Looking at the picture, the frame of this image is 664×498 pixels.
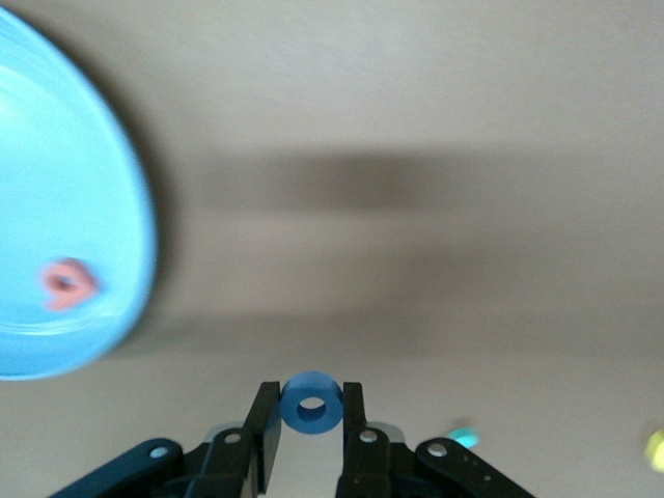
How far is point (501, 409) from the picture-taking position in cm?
25.3

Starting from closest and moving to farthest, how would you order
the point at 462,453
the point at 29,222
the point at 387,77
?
1. the point at 462,453
2. the point at 387,77
3. the point at 29,222

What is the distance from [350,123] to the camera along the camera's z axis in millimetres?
197

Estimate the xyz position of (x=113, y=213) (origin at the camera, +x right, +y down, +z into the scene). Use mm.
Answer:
(-113, -21, 204)

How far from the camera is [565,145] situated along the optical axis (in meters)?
0.20

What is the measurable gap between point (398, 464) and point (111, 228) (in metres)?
0.18

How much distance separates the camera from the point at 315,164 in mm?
204

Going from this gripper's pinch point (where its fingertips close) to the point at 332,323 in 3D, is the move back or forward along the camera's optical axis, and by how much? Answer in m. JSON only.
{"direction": "forward", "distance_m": 0.071}

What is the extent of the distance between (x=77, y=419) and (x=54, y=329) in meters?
0.08

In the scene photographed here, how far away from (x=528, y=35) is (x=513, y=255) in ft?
0.35

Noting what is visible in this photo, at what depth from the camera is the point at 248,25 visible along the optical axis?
0.601 feet

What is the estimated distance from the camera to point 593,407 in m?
0.25

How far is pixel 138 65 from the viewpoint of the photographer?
0.19 meters

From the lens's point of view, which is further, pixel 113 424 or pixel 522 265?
pixel 113 424

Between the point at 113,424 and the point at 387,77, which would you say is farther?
the point at 113,424

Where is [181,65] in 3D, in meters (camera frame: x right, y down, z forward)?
(-0.073, -0.089, 0.189)

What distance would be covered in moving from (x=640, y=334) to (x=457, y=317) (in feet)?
0.35

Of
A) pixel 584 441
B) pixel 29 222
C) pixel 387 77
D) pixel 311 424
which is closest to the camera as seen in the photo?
pixel 311 424

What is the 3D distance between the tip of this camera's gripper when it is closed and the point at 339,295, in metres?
0.08

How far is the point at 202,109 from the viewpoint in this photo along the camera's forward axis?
0.643ft

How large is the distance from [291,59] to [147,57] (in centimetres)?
6.8

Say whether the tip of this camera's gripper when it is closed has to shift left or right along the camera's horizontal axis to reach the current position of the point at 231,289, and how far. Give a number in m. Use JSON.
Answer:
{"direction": "left", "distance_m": 0.049}

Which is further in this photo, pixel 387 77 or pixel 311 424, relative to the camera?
pixel 387 77

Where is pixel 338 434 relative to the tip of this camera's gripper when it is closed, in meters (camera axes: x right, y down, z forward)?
(0.013, 0.056, 0.099)

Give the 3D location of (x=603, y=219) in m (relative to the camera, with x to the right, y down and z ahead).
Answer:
(0.141, -0.018, 0.209)

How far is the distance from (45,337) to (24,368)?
2.0cm

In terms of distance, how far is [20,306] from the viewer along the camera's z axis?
22.9 centimetres
